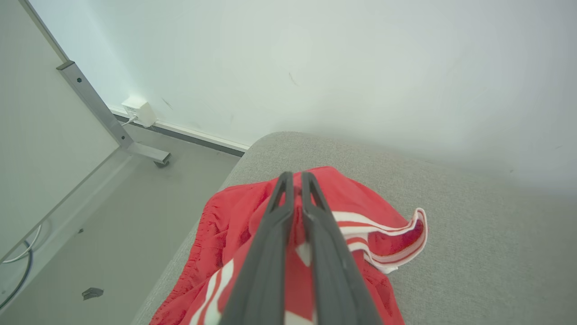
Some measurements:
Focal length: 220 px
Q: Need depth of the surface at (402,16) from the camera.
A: roughly 14.1 inches
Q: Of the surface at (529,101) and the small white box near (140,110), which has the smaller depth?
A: the surface at (529,101)
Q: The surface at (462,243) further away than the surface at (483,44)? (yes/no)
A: no
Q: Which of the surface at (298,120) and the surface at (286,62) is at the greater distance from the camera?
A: the surface at (298,120)
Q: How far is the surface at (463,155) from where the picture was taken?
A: roughly 19.7 inches
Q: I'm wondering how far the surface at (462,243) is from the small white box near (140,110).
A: roughly 36.6 inches
